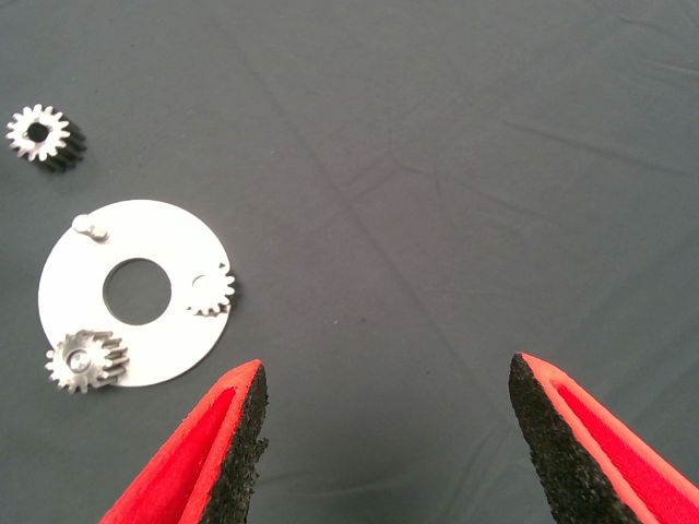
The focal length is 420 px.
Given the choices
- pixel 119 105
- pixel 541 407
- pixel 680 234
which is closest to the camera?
pixel 541 407

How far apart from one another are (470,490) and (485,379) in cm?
8.7

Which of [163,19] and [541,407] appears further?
[163,19]

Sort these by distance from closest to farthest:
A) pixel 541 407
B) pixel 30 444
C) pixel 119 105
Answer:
pixel 541 407 → pixel 30 444 → pixel 119 105

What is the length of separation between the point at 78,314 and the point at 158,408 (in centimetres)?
9.0

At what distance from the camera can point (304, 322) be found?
32.7 cm

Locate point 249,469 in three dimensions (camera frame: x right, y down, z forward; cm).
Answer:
(-1.9, 3.8, 7.9)

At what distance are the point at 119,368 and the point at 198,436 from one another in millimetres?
266

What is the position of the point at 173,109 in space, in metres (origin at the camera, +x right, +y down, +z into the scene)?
(-0.144, -0.129, 0.336)

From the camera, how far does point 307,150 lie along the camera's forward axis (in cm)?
34.3

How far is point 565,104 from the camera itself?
0.374m

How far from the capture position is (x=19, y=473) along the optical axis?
0.962 ft

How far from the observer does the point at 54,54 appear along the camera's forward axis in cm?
33.1

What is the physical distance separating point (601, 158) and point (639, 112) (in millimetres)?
62

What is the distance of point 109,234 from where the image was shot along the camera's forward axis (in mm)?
312

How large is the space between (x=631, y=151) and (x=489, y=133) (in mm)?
135

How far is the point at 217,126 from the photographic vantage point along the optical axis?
0.338 m

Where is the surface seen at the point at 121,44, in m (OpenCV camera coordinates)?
(-0.187, -0.183, 0.337)

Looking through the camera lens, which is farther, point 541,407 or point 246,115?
point 246,115

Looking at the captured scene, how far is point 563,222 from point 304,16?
0.284 metres

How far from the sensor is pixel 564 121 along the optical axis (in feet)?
1.220

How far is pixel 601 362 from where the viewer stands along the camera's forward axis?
34.9cm

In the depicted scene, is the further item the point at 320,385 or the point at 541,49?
the point at 541,49
